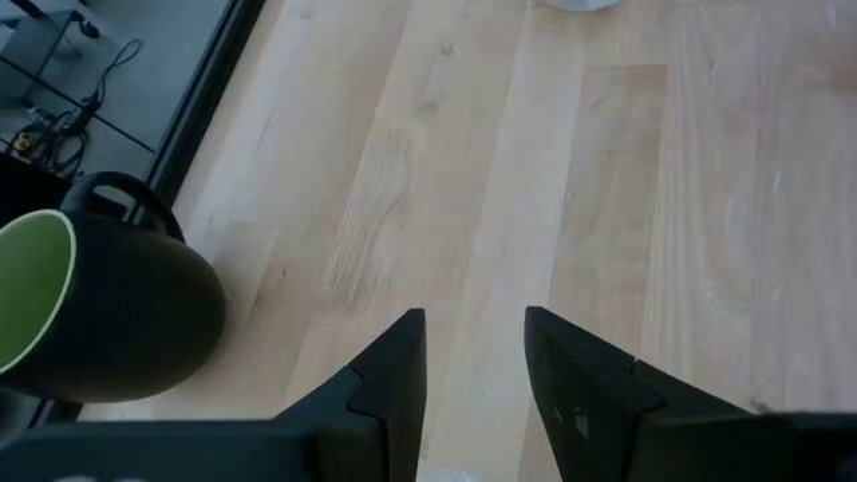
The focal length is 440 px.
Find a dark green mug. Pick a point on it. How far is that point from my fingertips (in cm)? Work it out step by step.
Where the fingertips would meet: at (472, 321), depth ≈ 11.0 cm
Dark green mug: at (114, 305), depth ≈ 20.9 cm
Forward = object depth − fingertip depth = 20.9 − 11.0 = 9.9 cm
Right of the fingertips ≈ -16.5 cm
Down from the fingertips ≈ 1.0 cm
Total distance = √(forward² + right² + down²) = √(9.9² + (-16.5)² + 1.0²) = 19.3 cm
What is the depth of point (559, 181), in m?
0.256
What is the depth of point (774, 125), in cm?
23.0
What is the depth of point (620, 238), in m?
0.233
